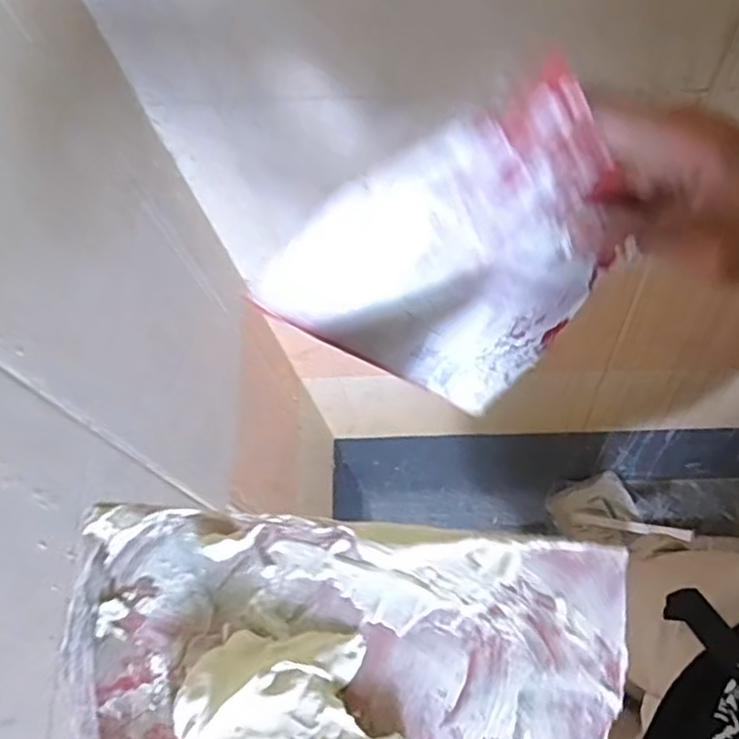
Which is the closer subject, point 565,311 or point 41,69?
point 565,311

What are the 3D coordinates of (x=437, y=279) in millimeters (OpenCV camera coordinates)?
(30, -35, 286)

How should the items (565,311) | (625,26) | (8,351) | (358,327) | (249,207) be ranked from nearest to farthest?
(358,327) → (565,311) → (8,351) → (625,26) → (249,207)

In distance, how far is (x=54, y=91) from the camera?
490 millimetres

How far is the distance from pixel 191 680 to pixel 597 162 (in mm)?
240

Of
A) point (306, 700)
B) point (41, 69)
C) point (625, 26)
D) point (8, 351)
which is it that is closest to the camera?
point (306, 700)

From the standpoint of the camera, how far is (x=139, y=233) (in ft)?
1.891

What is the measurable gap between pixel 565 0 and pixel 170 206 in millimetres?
366

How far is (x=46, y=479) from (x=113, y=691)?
24.7cm

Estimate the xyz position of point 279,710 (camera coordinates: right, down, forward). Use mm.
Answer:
(-26, 101, 198)

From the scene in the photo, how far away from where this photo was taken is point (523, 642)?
20.2cm

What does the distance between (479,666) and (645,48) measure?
1.697 ft

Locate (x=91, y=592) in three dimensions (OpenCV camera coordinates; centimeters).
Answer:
(-8.6, 7.2, 22.8)

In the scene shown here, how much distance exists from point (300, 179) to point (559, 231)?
0.426 metres

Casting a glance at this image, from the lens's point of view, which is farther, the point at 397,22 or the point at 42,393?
the point at 397,22

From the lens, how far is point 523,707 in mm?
196

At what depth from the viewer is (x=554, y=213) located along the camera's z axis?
290 mm

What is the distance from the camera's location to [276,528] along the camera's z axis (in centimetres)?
22.7

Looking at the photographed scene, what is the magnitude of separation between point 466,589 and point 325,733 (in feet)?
0.194

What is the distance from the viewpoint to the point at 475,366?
351 millimetres

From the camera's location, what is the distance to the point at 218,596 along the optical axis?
0.730 ft

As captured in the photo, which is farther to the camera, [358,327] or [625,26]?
[625,26]

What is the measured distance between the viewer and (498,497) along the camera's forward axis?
1647 mm
